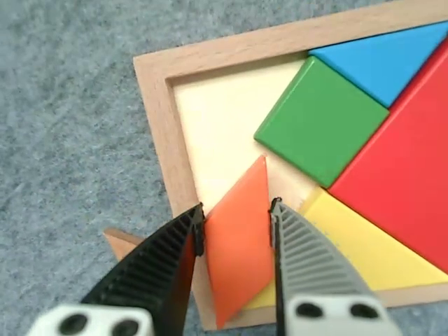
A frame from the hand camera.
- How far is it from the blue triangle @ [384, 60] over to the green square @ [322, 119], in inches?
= 1.1
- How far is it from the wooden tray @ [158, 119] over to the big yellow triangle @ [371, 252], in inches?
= 3.9
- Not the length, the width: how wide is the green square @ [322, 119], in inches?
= 1.4
